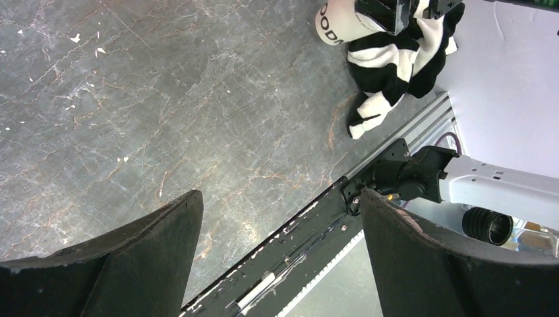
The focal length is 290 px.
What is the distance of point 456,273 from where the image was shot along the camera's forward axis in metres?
0.07

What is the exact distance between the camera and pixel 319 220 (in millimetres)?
503

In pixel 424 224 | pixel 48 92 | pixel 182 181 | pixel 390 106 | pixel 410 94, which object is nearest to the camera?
pixel 424 224

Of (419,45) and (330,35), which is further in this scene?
(419,45)

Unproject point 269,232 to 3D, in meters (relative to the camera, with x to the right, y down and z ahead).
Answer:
(-0.024, 0.116, 0.453)

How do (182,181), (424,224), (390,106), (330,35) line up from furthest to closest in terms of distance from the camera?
(390,106), (330,35), (182,181), (424,224)

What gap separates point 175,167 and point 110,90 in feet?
0.39

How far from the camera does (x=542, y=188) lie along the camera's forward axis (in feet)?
1.15

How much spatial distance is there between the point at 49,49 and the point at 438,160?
53.5 centimetres

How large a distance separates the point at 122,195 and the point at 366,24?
37.7 cm

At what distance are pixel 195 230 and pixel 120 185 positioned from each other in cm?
26.0

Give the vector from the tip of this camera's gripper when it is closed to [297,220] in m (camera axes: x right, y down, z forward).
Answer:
(0.025, 0.085, 0.331)

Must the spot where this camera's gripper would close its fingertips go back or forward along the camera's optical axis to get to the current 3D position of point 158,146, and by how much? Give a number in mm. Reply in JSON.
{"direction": "forward", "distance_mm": 215}

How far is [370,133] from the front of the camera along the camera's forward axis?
1.844ft

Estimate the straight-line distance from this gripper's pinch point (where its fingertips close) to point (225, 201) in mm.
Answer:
280

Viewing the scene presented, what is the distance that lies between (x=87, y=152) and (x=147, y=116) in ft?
0.26

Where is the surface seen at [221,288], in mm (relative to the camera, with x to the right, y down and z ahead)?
(-92, 189, 415)

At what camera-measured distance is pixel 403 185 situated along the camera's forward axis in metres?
0.47

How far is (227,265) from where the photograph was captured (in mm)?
419

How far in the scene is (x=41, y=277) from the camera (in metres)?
0.05

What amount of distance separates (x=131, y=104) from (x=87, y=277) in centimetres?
33.3

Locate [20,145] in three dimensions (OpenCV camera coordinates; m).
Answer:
(-0.275, -0.014, 0.295)

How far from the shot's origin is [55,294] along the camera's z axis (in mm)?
53

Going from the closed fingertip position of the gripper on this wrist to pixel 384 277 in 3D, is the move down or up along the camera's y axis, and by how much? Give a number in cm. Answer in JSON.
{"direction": "down", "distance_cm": 2.9}

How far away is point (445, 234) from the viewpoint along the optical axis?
8.6cm

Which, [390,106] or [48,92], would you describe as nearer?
[48,92]

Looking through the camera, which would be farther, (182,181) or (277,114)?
(277,114)
